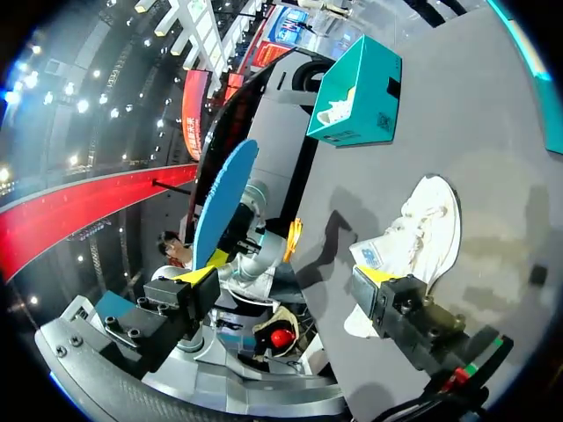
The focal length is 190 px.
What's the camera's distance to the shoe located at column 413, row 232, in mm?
209
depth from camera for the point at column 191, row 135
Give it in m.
5.519
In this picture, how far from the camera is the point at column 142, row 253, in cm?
528.5
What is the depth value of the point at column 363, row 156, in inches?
21.0
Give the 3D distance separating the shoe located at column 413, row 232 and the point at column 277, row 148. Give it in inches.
98.1
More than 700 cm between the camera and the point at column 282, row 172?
No
